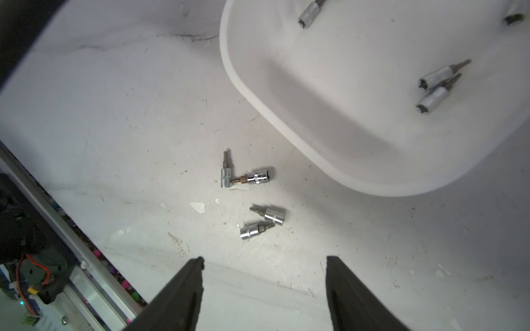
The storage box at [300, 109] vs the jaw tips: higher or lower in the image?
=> higher
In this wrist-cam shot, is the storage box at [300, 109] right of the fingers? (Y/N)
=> Y
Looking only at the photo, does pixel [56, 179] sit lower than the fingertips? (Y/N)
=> N
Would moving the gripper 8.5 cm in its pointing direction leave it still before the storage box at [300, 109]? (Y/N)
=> Y
